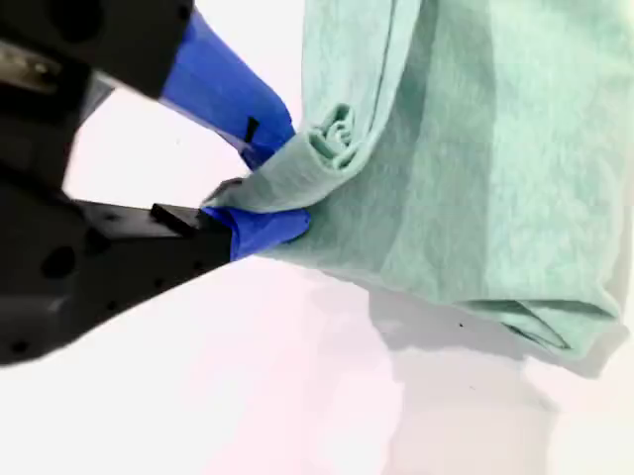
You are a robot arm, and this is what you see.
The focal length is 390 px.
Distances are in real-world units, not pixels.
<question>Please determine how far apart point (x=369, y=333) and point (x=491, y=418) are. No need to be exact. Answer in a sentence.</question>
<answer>The actual distance between point (x=369, y=333) and point (x=491, y=418) is close to 53 mm.</answer>
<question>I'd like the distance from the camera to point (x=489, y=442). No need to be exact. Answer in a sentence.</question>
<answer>The distance from the camera to point (x=489, y=442) comes out to 120 mm.</answer>
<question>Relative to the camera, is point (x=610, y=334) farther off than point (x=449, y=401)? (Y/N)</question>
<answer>N</answer>
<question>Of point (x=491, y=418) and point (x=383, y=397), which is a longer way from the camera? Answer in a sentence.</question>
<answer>Between point (x=491, y=418) and point (x=383, y=397), the one lying at greater depth is point (x=383, y=397).</answer>
